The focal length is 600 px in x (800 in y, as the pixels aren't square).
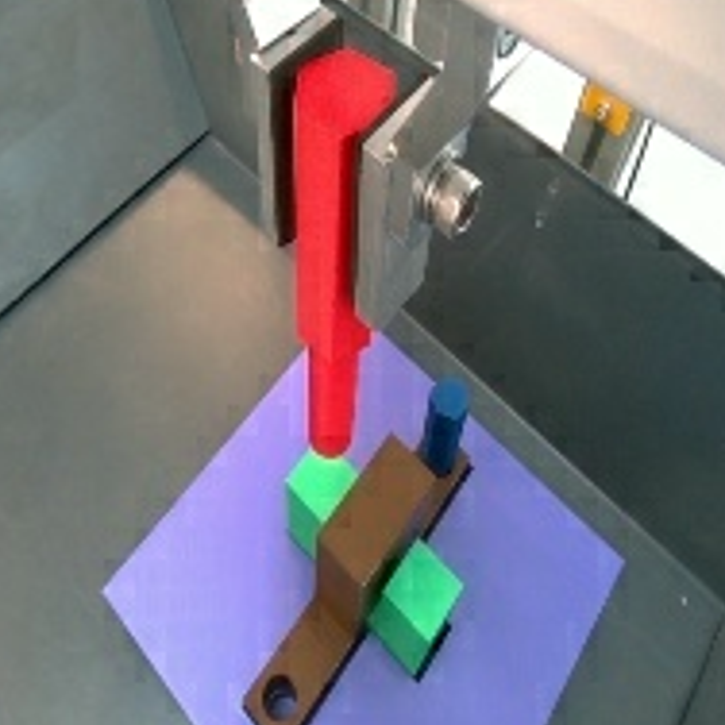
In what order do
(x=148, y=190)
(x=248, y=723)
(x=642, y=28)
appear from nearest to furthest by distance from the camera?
(x=642, y=28) → (x=248, y=723) → (x=148, y=190)

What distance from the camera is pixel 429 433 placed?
365 millimetres

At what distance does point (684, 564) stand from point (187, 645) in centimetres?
34.9

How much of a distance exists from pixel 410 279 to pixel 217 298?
39.8 centimetres

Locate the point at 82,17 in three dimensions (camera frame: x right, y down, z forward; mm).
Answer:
(-252, -234, 522)

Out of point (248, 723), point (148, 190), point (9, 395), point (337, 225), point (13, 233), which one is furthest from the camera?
point (148, 190)

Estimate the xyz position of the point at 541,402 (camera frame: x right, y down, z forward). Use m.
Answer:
(0.136, 0.023, 0.473)

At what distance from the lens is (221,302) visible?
51.4 cm

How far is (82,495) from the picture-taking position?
0.429 m

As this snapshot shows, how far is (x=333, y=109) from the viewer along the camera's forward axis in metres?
0.120

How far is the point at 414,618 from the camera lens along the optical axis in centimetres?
30.7

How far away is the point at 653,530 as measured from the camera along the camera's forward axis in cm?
45.3

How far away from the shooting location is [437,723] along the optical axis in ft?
1.107

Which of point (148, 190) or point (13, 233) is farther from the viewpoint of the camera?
point (148, 190)

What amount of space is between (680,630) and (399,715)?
21.8cm

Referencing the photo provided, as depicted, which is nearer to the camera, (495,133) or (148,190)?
(495,133)

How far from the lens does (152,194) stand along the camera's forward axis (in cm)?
56.1

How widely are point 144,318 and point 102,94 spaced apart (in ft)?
0.555

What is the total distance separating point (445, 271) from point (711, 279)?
185 mm

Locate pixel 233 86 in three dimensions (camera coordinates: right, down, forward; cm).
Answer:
(-11.8, -18.8, 54.0)

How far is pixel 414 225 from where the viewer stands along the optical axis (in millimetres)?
120

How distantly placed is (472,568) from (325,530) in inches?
4.82

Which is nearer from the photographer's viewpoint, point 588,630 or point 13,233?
point 588,630
